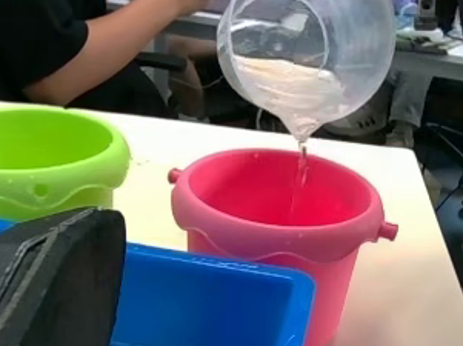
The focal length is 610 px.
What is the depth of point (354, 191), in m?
0.36
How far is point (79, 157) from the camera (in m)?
0.40
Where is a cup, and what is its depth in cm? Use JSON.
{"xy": [306, 34], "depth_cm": 34.1}
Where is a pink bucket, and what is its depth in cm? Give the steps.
Position in the image: (280, 214)
Edges: (214, 154), (349, 281)
Size in pixels = sqrt((349 - 214)^2 + (281 - 154)^2) = 185 px
Actual size: about 11.3 cm
Depth = focal length * actual size / size in pixels = 610 * 11.3 / 185 = 37.3 cm
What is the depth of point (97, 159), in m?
0.34
